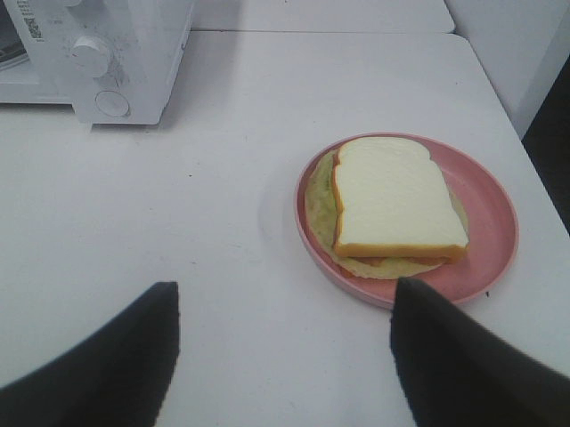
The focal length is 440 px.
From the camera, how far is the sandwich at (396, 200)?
15.8 inches
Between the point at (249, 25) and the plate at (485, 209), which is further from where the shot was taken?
The point at (249, 25)
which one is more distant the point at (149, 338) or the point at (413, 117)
The point at (413, 117)
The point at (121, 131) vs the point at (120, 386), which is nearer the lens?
The point at (120, 386)
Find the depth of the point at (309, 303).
15.5 inches
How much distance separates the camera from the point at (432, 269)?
15.7 inches
